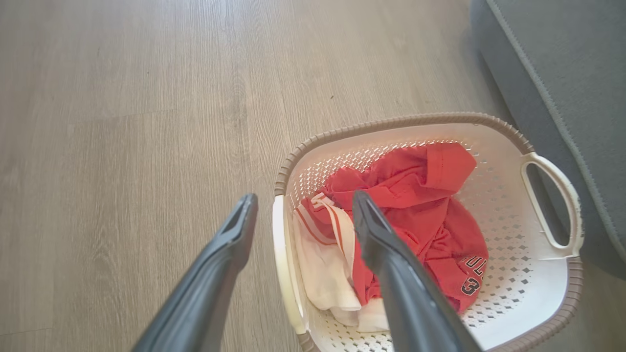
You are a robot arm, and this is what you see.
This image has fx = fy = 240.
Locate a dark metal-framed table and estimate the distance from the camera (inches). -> No dark metal-framed table in view
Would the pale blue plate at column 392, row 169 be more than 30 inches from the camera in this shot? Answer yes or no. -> No pale blue plate visible
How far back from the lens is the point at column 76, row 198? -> 14.2 inches
